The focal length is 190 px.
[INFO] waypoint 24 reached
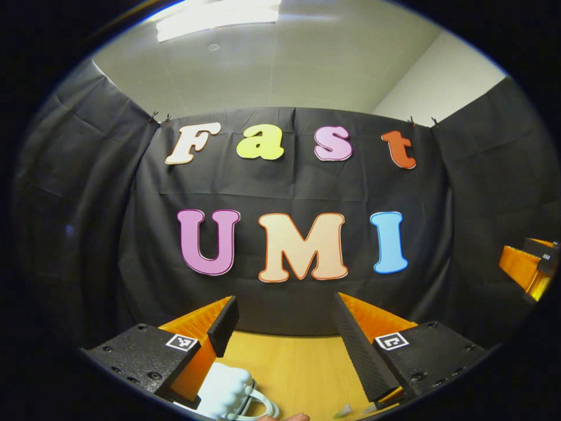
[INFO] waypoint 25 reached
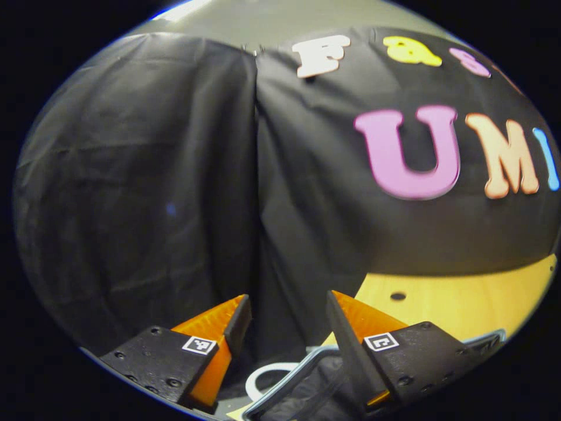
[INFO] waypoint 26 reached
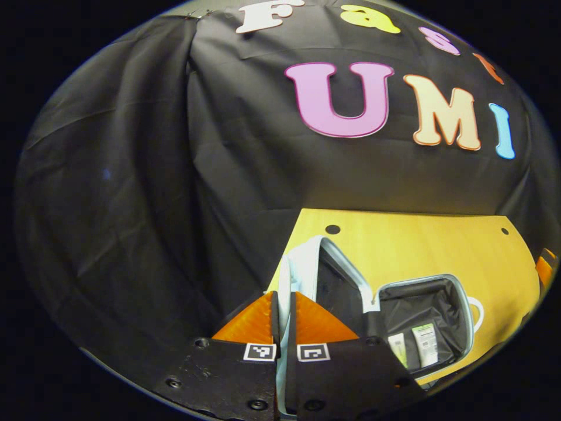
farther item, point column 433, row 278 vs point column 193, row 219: Point column 193, row 219
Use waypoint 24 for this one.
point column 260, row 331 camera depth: 64.2cm
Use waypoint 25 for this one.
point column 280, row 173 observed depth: 66.7cm
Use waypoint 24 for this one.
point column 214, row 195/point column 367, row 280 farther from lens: Point column 214, row 195
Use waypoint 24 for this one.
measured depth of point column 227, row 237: 70.3cm
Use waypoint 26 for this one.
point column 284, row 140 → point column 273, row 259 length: 73.1cm
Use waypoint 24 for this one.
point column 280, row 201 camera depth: 74.8cm
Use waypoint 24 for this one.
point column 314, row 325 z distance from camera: 62.3cm
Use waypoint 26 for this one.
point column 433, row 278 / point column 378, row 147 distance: 47.2cm
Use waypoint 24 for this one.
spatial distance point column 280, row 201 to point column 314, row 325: 60.3cm
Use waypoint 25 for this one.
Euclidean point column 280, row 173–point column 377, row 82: 48.7cm
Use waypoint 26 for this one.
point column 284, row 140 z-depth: 61.0cm
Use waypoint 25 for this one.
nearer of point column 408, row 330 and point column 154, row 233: Point column 408, row 330
